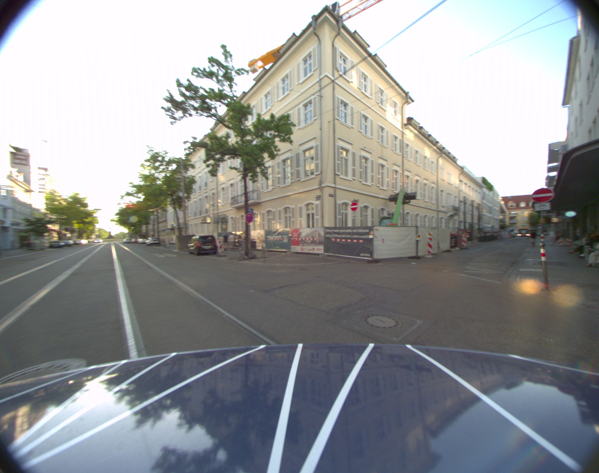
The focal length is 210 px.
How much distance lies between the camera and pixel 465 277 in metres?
7.59

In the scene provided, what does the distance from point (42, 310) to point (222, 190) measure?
81.4 ft

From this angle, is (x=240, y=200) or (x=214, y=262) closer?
(x=214, y=262)

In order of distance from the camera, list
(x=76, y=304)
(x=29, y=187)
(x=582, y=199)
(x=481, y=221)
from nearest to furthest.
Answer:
(x=76, y=304), (x=582, y=199), (x=29, y=187), (x=481, y=221)

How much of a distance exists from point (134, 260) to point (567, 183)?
23910 millimetres

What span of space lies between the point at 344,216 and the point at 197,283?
37.4 ft

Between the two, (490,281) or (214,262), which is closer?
(490,281)

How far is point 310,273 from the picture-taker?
8.91 meters

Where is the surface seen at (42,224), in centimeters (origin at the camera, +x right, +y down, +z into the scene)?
(-4616, -251, 3766)

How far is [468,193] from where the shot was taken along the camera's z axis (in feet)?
142

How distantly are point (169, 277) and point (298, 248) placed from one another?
8891 mm

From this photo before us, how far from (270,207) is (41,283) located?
14.3 meters

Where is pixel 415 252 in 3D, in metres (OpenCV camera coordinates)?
(6.86, 0.79, 12.54)

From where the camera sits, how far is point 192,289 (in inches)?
264

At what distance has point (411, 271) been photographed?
9027 mm

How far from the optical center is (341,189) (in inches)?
594

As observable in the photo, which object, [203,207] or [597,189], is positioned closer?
[597,189]

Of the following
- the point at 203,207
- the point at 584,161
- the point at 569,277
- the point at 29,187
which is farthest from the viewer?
the point at 29,187

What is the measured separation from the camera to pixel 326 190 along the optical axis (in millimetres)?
14304

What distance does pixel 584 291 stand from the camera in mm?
5504

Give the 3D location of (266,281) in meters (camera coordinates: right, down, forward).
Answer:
(-1.24, 1.55, 7.59)

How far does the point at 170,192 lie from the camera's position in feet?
85.6

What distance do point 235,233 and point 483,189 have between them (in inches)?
2481
